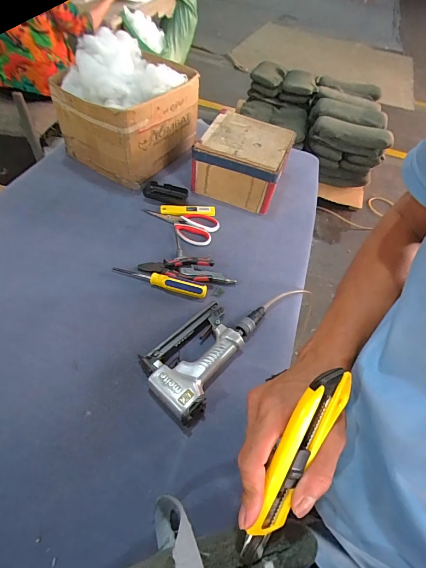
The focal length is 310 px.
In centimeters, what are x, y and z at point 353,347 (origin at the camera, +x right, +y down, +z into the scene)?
(13.4, 6.0, 29.8)

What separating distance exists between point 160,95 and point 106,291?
47.1 cm

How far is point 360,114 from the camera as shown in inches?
73.90

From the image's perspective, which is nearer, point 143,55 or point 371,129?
point 143,55

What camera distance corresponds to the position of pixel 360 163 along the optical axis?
1.850 meters

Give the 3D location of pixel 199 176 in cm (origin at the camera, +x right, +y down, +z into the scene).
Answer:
(-3.4, -27.1, 79.2)

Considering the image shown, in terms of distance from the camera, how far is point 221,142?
760 mm

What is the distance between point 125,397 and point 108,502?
138mm

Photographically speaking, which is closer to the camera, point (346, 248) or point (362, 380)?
point (362, 380)

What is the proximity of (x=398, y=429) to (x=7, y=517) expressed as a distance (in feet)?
1.535

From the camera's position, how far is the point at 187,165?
2.899 feet

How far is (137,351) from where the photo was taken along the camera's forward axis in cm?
54.6

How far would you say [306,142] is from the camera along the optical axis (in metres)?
1.842

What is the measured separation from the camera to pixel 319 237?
1856mm

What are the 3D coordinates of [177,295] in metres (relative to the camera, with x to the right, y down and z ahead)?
(-0.071, 0.022, 0.630)

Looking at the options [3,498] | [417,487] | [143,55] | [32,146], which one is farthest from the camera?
[32,146]

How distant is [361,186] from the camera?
2019 mm

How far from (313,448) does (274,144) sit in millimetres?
727

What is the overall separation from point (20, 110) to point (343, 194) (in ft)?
6.095

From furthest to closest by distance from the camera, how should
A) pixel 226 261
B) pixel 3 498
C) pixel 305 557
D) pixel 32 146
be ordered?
pixel 32 146 > pixel 226 261 > pixel 3 498 > pixel 305 557

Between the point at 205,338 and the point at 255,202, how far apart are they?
1.279 feet

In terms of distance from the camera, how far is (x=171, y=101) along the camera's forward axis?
2.481 ft

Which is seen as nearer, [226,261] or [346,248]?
[226,261]
